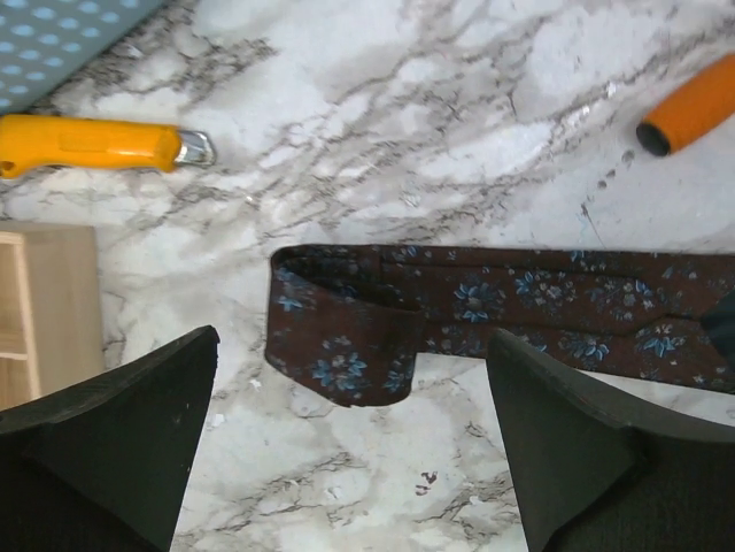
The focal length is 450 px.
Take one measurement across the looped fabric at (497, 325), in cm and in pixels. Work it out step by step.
Real size ~ 23.8 cm
Endpoints: (268, 325), (701, 325)
Apparent size = 701 - 268 = 433 px
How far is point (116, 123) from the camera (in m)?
0.27
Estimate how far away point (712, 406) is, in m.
0.26
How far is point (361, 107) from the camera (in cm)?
26.2
